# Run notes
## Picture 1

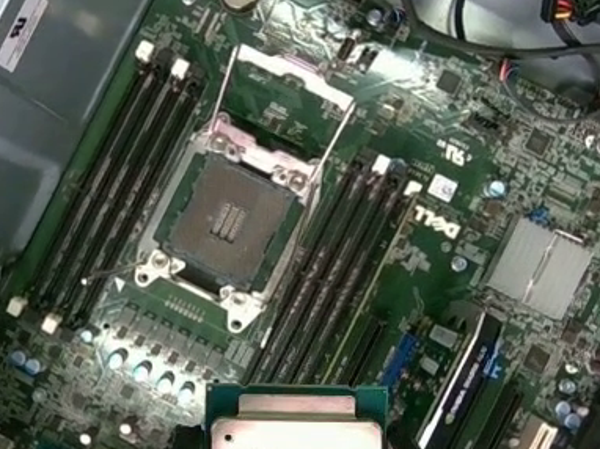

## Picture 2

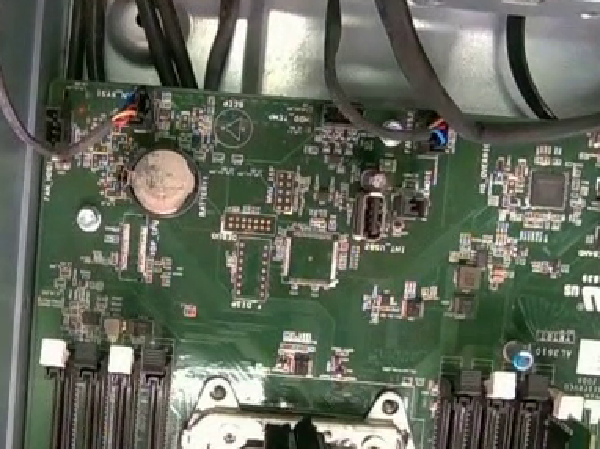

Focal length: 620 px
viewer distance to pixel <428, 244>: 0.204 m.
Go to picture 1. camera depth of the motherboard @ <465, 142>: 0.346 m.
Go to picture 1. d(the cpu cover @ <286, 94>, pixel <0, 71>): 0.157 m.
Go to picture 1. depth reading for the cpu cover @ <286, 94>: 0.339 m.
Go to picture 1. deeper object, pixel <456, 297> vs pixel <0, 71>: Pixel <456, 297>.
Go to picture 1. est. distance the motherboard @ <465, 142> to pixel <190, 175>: 0.150 m.
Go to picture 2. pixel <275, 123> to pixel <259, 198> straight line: 0.025 m.
